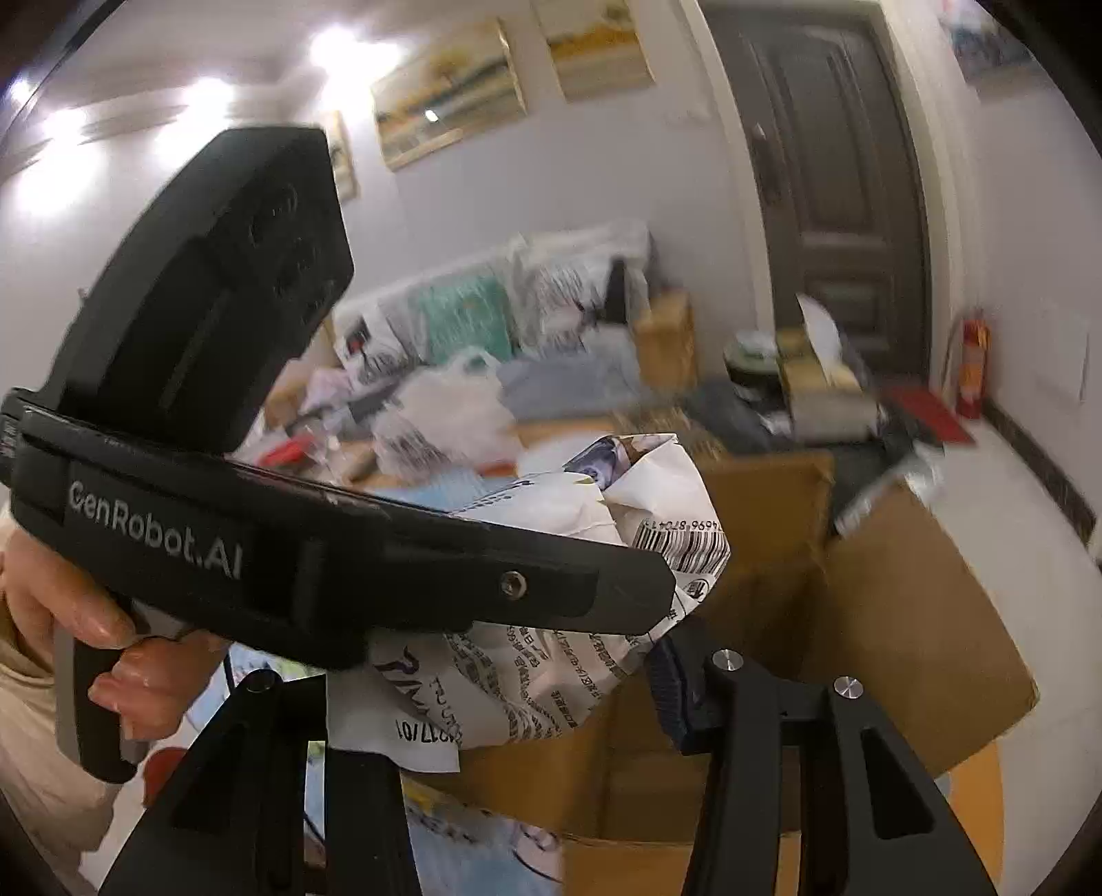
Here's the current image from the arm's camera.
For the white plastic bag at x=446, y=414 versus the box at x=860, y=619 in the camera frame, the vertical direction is up.
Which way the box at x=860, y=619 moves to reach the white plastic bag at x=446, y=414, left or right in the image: left.
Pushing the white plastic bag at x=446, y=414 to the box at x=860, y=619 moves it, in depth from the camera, closer
